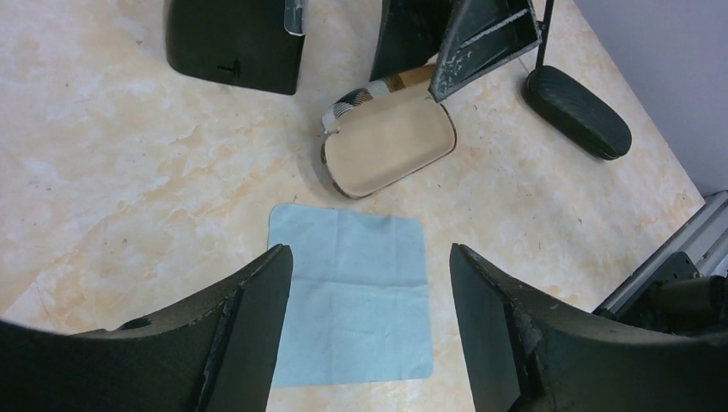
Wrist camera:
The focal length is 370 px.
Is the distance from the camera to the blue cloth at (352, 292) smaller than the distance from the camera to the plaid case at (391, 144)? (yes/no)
Yes.
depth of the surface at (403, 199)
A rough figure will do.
35cm.
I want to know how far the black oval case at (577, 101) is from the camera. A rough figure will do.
45cm.
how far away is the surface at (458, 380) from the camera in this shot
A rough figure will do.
31cm.
